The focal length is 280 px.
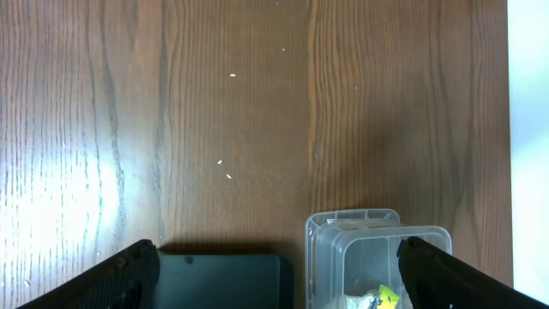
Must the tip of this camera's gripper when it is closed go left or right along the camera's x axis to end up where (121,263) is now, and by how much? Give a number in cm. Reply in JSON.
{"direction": "left", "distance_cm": 4.1}

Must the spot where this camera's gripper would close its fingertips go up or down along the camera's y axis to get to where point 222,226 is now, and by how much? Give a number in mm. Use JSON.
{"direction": "down", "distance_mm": 57}

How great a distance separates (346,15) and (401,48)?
10.0cm

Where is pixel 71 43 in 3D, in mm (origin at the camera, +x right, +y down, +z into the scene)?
(-245, -133, 327)

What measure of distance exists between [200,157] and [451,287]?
321 mm

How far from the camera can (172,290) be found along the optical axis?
0.336 metres

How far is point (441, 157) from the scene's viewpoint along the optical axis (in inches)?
17.03

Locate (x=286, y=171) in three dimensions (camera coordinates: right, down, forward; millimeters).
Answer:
(12, 21, 379)

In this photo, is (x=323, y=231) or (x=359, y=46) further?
(x=359, y=46)

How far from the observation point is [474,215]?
1.454 ft

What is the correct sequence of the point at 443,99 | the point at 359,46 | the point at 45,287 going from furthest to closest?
the point at 443,99 → the point at 359,46 → the point at 45,287

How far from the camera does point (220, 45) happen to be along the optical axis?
0.365 metres

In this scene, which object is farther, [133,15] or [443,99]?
[443,99]

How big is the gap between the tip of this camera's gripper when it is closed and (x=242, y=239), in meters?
0.283

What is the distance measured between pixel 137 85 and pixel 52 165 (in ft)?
0.438

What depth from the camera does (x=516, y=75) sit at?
45.3cm

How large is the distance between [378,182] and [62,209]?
409 millimetres

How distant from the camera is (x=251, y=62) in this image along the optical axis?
373 mm

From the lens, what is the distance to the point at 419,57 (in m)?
0.430

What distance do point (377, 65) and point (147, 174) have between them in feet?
1.161

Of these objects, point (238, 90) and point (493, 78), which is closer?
point (238, 90)

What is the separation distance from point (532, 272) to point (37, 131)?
714 mm

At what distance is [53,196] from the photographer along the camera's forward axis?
31.8cm

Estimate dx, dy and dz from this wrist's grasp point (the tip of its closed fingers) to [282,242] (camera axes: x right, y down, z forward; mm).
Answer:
(8, 83, 280)

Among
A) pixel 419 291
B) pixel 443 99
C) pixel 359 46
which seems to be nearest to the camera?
pixel 419 291

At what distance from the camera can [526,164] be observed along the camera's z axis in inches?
17.31

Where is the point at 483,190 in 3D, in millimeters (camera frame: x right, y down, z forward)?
(334, 57, 448)
